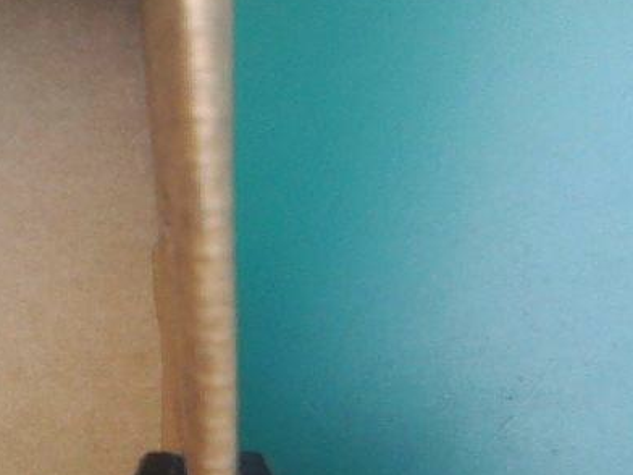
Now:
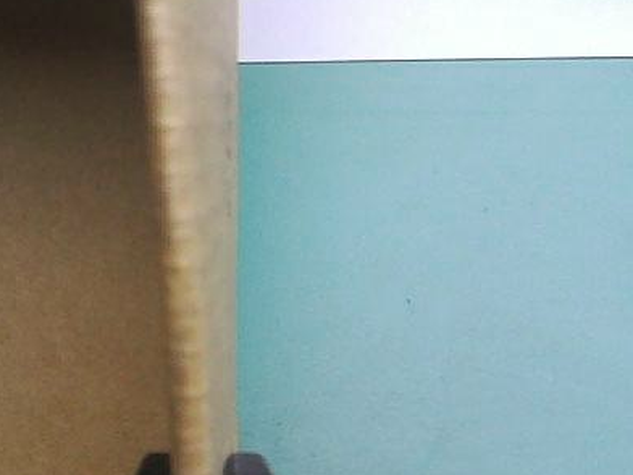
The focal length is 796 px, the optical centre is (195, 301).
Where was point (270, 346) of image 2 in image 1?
[500, 275]
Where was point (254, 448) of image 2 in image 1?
[456, 418]
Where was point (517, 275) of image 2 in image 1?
out of view
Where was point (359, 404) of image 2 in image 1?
[627, 382]
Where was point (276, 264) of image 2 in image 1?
[528, 151]
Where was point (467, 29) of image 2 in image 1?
out of view
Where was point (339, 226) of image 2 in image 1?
out of view
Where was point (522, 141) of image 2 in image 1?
out of view
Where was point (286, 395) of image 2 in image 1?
[515, 350]
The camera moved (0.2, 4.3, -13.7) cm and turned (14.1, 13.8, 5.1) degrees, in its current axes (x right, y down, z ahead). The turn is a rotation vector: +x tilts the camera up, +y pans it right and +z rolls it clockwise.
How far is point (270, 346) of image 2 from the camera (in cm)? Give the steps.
In image 1: (500, 275)
Lens distortion: small
Without the rotation = (500, 275) rotated by (-14.1, -13.8, -5.1) degrees = (303, 452)
Disparity in y = 452 − 346 = 106 px
Pixels from centre = 452 − 301 = 151 px
Depth = (focal length × move down − pixels from centre × move ahead) / disparity = (796 × 4.3 − 151 × (-13.7)) / 106 = (3422.8 − (-2068.7)) / 106 = 5491.5 / 106 = 51.8 cm
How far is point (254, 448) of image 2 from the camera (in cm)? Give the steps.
In image 1: (456, 418)
Lens distortion: small
Without the rotation = (456, 418) rotated by (-14.1, -13.8, -5.1) degrees = (283, 603)
Disparity in y = 603 − 448 = 155 px
Pixels from centre = 603 − 301 = 302 px
Depth = (focal length × move down − pixels from centre × move ahead) / disparity = (796 × 4.3 − 302 × (-13.7)) / 155 = (3422.8 − (-4137.4)) / 155 = 7560.2 / 155 = 48.8 cm
